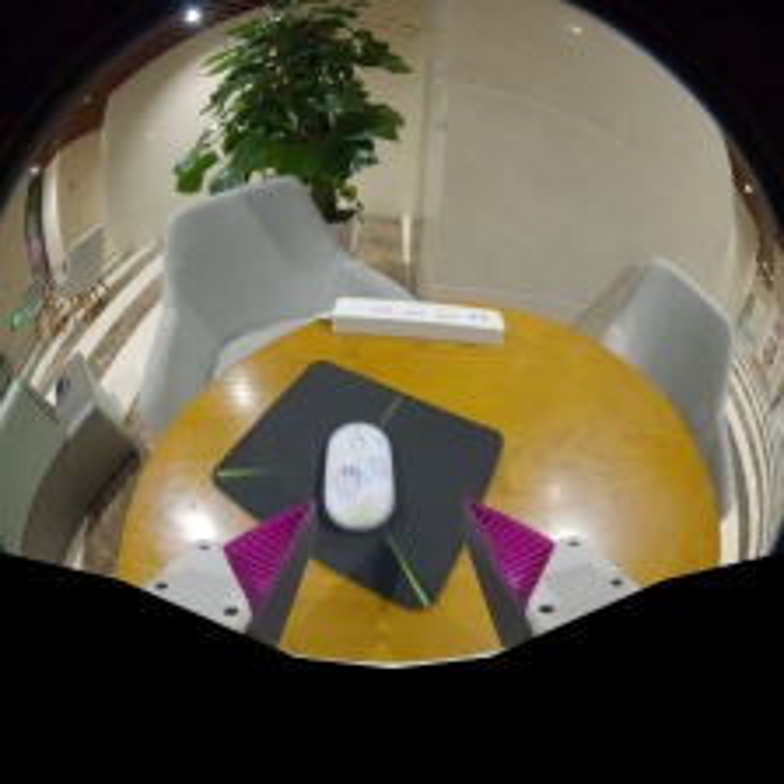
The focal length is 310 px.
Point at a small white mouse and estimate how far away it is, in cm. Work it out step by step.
Pixel: (358, 470)
Edge pixels: (327, 477), (390, 477)
Span in the image = 390 - 327 = 63 px
Actual span ≈ 5.4 cm
Depth = focal length * actual span / span in the image = 310 * 5.4 / 63 = 26.6 cm
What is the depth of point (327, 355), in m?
0.388
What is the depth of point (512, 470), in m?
0.288
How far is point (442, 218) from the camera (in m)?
0.703
